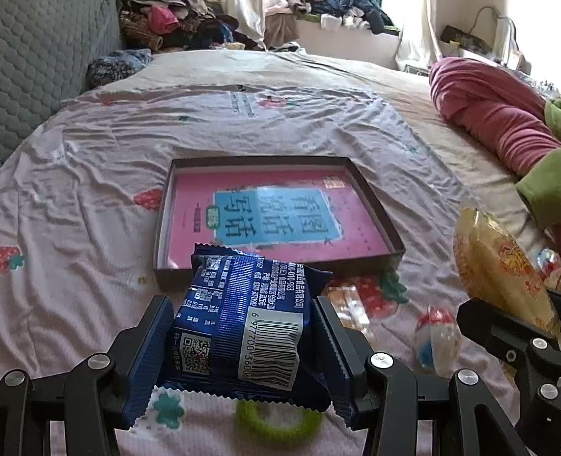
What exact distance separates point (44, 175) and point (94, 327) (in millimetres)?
360

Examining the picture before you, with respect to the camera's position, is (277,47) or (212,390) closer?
(212,390)

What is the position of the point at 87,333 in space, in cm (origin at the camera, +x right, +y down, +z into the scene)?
(-19.0, 10.9, 24.7)

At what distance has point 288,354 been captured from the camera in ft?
0.33

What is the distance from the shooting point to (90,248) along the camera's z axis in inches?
13.15

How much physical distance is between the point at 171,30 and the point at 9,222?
148.3 centimetres

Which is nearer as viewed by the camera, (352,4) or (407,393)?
(407,393)

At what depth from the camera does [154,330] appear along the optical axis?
0.297ft

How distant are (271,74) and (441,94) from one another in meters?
0.62

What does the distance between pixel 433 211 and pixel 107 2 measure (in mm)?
1617

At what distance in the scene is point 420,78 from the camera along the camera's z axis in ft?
4.72

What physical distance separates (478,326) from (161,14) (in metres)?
1.85

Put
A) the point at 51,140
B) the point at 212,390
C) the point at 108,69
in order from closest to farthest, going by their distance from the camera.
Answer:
the point at 212,390 < the point at 51,140 < the point at 108,69

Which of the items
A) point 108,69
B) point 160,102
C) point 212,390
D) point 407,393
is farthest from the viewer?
point 108,69

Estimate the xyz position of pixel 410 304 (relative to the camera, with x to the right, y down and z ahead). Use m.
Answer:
(0.157, 0.090, 0.330)

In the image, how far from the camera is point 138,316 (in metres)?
0.28

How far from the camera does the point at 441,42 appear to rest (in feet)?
7.51

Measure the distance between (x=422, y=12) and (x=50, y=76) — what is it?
2880 mm

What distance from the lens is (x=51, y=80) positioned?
2.230ft

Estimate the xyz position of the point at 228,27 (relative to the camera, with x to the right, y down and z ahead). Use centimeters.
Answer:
(-32.5, -141.6, 178.6)

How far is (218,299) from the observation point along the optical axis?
11.5 centimetres

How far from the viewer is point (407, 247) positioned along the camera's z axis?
40.8 cm

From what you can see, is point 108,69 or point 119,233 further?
point 108,69
